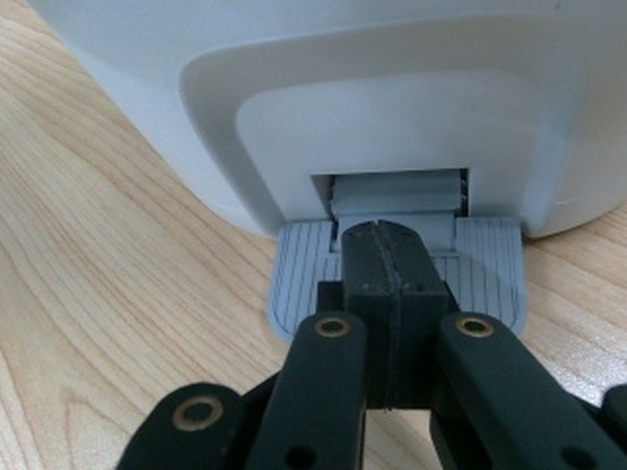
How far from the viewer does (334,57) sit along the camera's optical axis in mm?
74

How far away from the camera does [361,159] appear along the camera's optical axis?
0.10 meters

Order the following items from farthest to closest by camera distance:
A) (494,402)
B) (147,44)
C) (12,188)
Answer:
(12,188) > (147,44) > (494,402)

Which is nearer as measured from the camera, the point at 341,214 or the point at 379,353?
the point at 379,353

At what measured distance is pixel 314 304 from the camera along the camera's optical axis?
98 mm

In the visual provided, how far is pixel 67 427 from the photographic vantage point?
0.416 feet

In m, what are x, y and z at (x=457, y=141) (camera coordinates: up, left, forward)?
(0.021, -0.032, 0.093)

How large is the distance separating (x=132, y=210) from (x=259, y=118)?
9.7 cm

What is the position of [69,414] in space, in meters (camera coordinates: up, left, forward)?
(-0.053, 0.072, 0.129)

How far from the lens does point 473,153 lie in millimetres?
96

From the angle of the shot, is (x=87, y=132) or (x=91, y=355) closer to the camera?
(x=91, y=355)

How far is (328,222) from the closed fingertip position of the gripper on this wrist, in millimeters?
19

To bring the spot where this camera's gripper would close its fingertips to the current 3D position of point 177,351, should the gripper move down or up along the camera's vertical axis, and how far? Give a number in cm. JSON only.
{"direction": "down", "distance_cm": 2.7}

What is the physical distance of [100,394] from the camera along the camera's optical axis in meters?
0.13

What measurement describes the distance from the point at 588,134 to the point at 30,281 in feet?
0.61

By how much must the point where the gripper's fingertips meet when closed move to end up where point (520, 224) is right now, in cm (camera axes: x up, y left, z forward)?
(1.1, -4.1, 0.2)

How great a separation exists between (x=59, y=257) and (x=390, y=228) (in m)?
0.13

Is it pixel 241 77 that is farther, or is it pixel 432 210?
pixel 432 210

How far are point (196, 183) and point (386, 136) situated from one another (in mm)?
58

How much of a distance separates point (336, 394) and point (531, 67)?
63mm

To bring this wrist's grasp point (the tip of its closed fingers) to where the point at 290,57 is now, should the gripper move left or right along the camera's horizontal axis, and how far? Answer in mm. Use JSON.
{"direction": "left", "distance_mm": 20}

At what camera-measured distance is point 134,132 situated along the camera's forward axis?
0.661 feet

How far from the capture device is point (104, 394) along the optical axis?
0.13m

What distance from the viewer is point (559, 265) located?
113mm

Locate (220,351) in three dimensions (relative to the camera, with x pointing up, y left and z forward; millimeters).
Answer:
(-34, 27, 127)

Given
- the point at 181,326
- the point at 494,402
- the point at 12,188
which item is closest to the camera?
the point at 494,402

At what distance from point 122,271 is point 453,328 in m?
0.12
